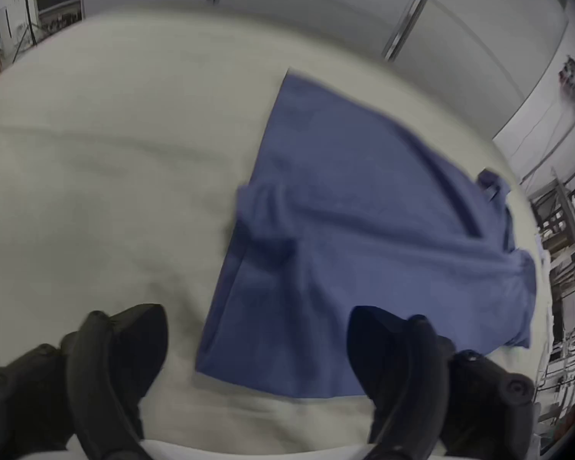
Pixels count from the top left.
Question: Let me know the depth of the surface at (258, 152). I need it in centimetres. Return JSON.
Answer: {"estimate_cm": 17.0}

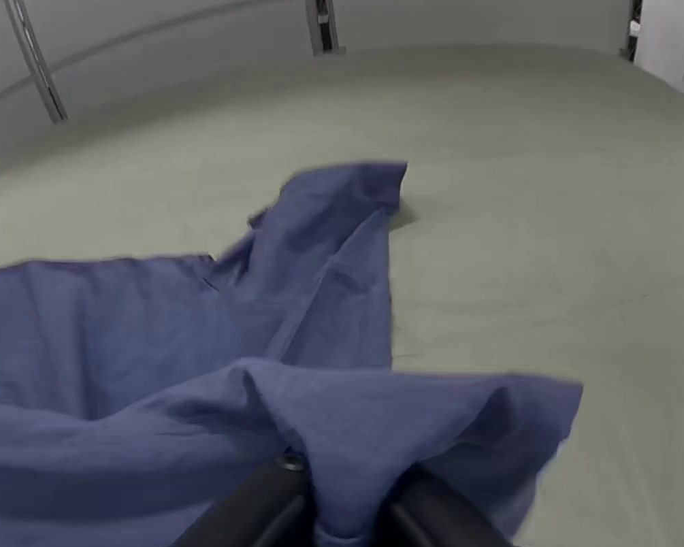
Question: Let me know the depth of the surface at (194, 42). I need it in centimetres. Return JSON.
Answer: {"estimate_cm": 105.2}

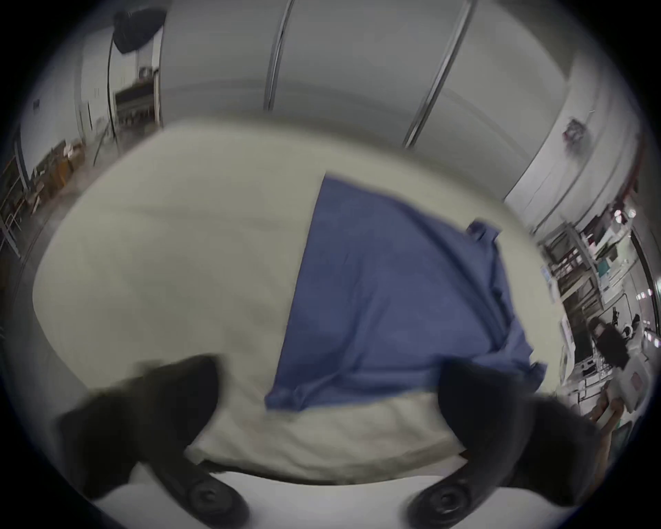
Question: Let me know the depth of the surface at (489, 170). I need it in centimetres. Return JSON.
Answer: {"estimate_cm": 118.2}

